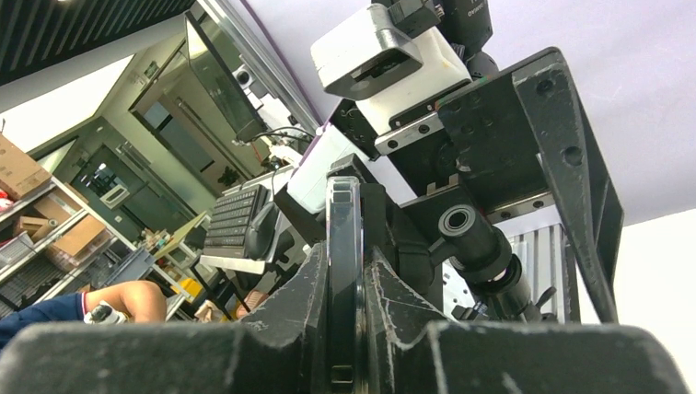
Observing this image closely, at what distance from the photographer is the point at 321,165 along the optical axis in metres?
0.437

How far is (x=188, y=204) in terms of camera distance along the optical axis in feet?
18.045

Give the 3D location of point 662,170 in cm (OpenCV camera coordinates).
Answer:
(50.5, -4.2, 62.9)

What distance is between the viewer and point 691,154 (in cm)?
59.9

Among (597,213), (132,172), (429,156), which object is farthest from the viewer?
(132,172)

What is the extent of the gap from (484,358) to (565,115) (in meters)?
0.168

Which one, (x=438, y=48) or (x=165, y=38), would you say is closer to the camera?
(x=438, y=48)

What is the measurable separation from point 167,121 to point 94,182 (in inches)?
47.08

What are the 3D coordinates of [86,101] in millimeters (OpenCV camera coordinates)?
(-2965, -1079, 4530)

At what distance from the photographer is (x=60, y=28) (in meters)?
3.324

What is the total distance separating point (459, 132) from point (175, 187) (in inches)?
226.29

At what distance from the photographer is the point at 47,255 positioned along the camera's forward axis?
117.69 inches

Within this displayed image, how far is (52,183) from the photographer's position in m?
3.060

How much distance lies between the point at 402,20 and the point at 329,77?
41 mm

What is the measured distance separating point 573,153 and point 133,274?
140.61 inches

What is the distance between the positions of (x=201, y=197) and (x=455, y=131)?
225.02 inches

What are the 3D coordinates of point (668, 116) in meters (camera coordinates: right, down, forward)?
(0.475, -0.119, 0.581)

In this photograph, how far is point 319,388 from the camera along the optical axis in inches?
3.31

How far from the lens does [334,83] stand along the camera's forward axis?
0.188 m

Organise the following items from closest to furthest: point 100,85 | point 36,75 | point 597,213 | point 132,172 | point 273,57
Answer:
point 597,213, point 273,57, point 36,75, point 100,85, point 132,172

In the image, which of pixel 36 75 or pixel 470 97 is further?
pixel 36 75

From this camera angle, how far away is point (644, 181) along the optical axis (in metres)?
0.649

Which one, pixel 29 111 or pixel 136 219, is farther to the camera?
pixel 136 219
